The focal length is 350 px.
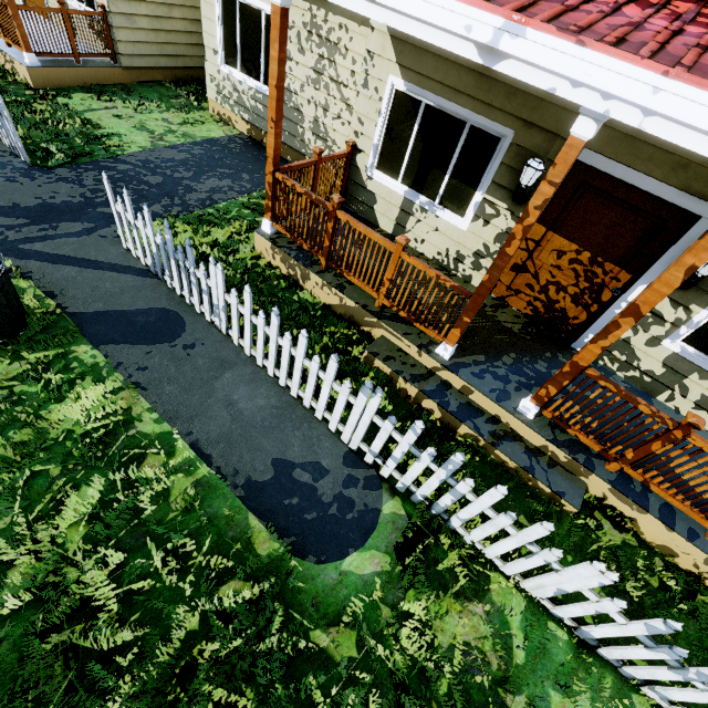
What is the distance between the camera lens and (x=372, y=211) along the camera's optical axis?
20.8 ft

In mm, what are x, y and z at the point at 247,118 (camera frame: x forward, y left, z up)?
(8227, 2481, 5463)

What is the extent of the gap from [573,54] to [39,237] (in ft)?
21.5

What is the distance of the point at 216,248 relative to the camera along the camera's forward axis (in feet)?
18.1

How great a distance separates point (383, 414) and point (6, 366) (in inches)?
165

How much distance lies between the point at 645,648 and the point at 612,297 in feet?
12.6

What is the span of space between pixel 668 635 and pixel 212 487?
450cm

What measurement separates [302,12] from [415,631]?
9110 millimetres

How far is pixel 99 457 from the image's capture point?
11.2ft

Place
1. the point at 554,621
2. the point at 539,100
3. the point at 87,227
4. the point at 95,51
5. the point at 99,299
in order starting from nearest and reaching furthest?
1. the point at 554,621
2. the point at 539,100
3. the point at 99,299
4. the point at 87,227
5. the point at 95,51

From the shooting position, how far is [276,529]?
133 inches

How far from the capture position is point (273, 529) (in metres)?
3.25

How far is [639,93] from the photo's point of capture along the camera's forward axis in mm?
2262

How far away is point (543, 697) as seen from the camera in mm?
2871

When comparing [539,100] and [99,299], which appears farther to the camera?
[99,299]

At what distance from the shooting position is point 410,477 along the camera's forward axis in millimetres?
3605

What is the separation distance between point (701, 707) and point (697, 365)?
3527mm

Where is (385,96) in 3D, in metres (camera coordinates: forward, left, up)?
(5.20, -0.46, 3.77)

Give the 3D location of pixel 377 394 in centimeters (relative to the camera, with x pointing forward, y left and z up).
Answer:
(326, -22, -37)

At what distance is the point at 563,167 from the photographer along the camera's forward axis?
9.34ft

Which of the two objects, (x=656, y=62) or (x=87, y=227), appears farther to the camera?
(x=87, y=227)

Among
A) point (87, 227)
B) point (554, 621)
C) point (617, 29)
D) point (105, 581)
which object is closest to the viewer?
point (617, 29)

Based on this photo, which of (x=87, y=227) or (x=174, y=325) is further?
(x=87, y=227)
